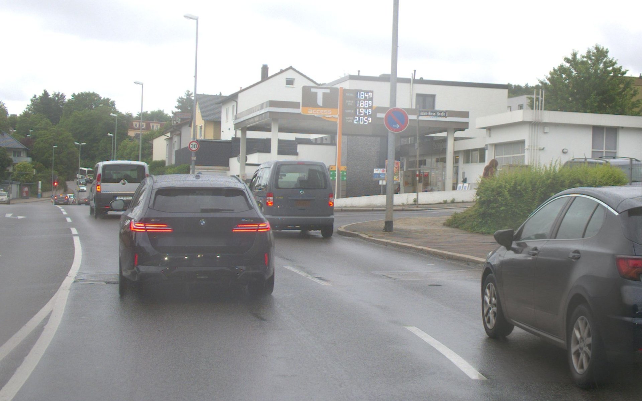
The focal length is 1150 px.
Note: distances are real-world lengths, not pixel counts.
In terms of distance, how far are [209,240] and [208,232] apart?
0.10 meters

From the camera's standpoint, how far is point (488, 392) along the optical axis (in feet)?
26.5

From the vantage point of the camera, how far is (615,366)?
24.6 ft

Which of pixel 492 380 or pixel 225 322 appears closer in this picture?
pixel 492 380

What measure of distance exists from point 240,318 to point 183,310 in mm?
650

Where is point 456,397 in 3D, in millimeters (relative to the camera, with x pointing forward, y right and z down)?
(7818, 940, 1362)

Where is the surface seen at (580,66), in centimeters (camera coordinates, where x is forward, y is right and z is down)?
(7223, 1652, -813)

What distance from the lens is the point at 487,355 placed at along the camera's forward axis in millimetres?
9691

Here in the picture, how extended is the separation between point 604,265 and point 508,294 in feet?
10.5

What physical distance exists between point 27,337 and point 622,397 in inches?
216

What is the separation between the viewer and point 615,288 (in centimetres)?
761

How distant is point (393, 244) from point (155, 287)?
36.9ft

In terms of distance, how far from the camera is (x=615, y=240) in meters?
7.45

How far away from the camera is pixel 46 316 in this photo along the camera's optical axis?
1176 centimetres

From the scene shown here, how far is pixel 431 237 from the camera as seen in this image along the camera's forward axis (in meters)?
25.8

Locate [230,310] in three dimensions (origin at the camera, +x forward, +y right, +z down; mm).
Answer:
(12756, -980, 1265)

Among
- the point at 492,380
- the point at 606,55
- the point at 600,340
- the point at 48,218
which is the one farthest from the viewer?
the point at 606,55

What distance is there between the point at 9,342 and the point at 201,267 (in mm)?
3123

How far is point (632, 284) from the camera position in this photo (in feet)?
24.9

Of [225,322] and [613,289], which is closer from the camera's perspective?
[613,289]

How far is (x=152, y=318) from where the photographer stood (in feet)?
41.5

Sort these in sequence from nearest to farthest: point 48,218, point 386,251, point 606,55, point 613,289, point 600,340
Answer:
point 613,289 < point 600,340 < point 48,218 < point 386,251 < point 606,55
